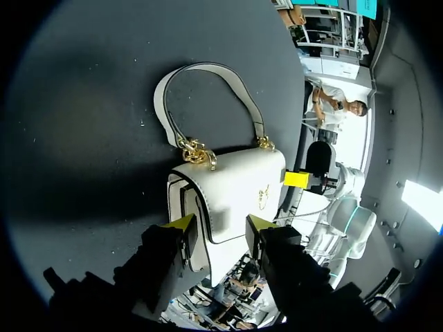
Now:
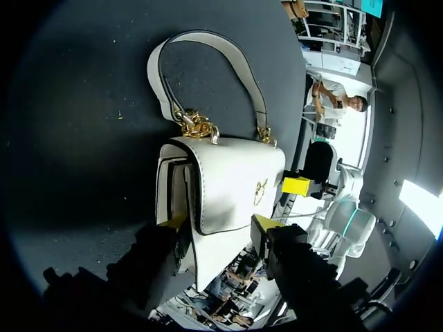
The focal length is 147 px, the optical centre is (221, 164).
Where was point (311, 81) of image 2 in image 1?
[311, 88]
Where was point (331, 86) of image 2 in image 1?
[331, 91]
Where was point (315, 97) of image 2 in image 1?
[316, 103]
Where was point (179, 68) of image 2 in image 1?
[185, 89]
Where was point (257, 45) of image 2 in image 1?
[253, 60]
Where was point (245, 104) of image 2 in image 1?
[242, 116]
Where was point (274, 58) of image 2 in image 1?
[270, 70]
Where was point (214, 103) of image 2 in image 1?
[215, 117]
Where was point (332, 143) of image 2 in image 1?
[334, 148]
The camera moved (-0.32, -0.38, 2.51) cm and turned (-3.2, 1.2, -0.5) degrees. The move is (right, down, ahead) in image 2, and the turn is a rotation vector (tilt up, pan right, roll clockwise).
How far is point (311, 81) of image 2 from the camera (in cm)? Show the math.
Match in image 1: (311, 88)
Lens distortion: too large to triangulate
Estimated depth: about 114.2 cm
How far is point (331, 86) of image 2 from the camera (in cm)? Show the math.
Match in image 1: (331, 91)
Lens distortion: too large to triangulate
Estimated depth: about 110.6 cm
